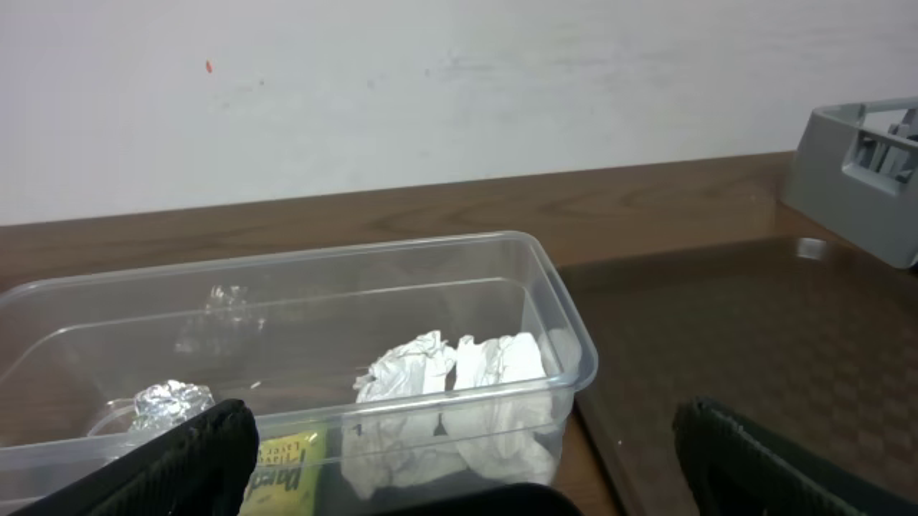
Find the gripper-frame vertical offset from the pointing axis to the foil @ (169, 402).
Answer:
down: 5.6 in
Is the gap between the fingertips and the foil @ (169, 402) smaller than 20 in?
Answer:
yes
